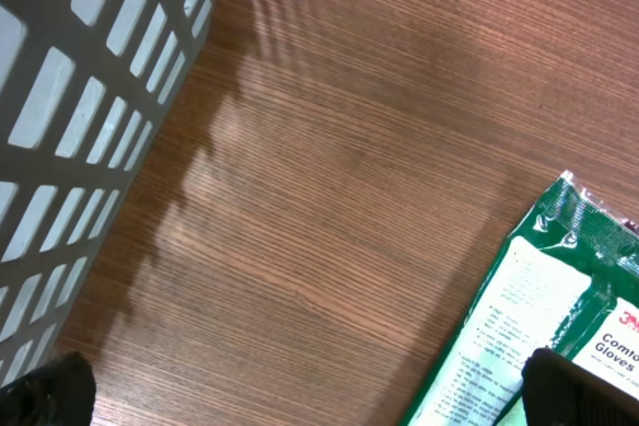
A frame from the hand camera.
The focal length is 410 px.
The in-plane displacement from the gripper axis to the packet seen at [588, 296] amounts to 16.8 cm right and 7.2 cm down.
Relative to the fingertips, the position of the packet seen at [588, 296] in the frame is higher.
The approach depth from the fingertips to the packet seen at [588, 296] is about 13.2 cm.
